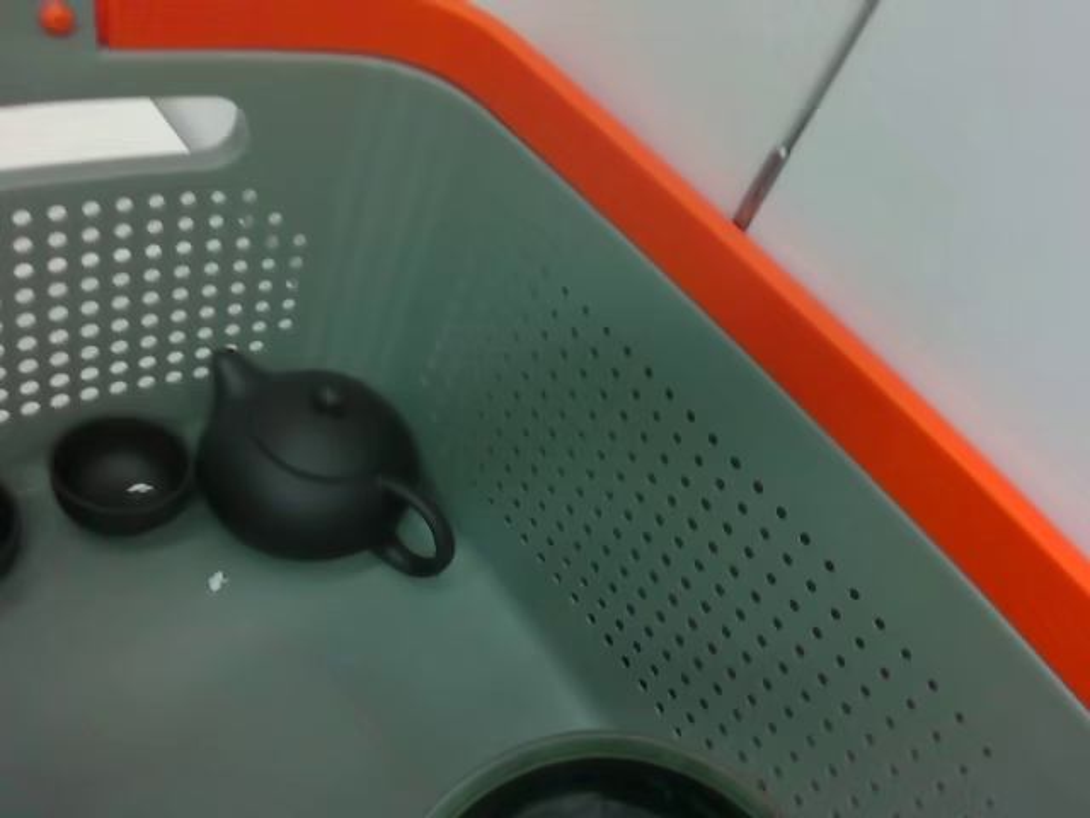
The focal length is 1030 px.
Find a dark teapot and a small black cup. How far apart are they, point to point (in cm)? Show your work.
Dark teapot: at (309, 469), depth ≈ 36.4 cm
Small black cup: at (120, 469), depth ≈ 37.2 cm
Offset in the image plane ≈ 6.9 cm
Depth offset = 37.2 − 36.4 = 0.8 cm
Straight-line distance = √(offset in the image plane² + depth offset²) = √(6.9² + 0.8²) = 6.9 cm
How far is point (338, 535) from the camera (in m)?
0.372
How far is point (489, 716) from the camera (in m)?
0.364
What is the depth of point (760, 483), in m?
0.300
